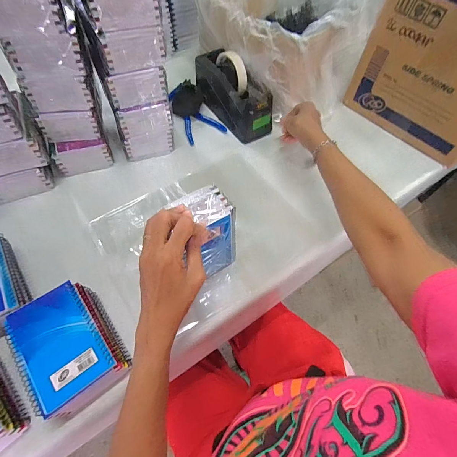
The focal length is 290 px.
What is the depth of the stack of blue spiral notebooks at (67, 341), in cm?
37.0
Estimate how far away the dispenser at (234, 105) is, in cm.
61.7
